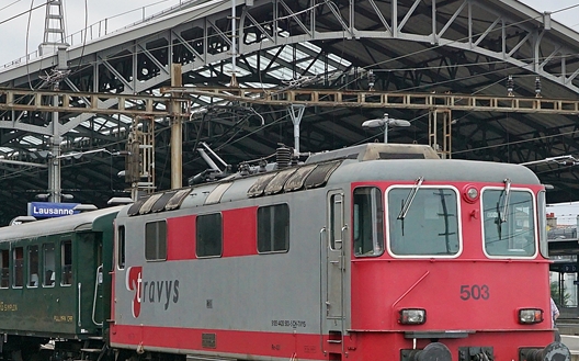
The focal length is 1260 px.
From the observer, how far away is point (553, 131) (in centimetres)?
4595

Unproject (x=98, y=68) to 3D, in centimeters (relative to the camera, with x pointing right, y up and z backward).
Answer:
(-601, 350, -3966)

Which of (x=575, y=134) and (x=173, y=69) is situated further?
(x=575, y=134)

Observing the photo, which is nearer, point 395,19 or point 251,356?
point 251,356

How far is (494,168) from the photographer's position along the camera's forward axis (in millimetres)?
15252

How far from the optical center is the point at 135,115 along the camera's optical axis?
2758cm

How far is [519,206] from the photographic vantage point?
15.3 metres

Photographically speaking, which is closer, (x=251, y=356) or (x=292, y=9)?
(x=251, y=356)

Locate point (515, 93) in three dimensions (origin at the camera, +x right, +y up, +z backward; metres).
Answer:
(8.13, 3.10, -45.51)

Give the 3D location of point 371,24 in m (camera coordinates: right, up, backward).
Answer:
(2.77, 5.28, -43.13)

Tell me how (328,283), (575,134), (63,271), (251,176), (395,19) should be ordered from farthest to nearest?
(575,134), (395,19), (63,271), (251,176), (328,283)

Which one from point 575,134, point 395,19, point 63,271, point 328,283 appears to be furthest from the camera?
point 575,134

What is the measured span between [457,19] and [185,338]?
81.9ft

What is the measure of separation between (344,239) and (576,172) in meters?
37.6

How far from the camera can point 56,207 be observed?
1241 inches

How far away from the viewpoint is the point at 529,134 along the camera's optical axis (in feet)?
155

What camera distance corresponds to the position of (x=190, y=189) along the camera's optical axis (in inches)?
757

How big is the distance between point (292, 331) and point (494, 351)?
257 cm

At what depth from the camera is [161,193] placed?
20326 millimetres

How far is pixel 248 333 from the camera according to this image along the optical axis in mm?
16660

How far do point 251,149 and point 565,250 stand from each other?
45.4ft

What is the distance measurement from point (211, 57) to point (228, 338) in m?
21.5

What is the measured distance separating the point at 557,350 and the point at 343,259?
2700 millimetres
